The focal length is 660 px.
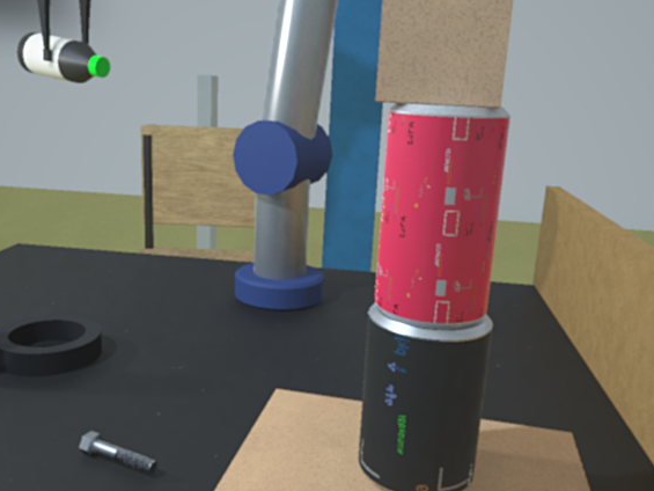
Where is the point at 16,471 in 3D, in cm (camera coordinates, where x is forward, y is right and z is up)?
(47.6, -23.0, -16.8)

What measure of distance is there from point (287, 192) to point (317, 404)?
14.75 inches

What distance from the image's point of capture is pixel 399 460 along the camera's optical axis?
0.390 metres

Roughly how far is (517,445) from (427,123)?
252 millimetres

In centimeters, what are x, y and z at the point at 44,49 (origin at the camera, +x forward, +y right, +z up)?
(94.1, -40.9, 28.4)

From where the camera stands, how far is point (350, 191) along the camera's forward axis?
1.971m

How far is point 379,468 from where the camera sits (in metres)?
0.400

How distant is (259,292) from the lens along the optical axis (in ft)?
2.747

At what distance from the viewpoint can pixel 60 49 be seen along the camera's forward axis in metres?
0.947

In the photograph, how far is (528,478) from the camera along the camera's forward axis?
0.428 m

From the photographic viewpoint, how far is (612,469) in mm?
532

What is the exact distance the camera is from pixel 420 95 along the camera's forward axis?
35.2 cm

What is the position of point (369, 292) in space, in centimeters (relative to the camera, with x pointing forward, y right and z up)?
(93.8, 6.1, -6.7)

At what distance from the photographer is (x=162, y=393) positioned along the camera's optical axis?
60.9 cm

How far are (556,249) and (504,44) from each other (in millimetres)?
619

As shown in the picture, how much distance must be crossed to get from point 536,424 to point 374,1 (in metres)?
1.497
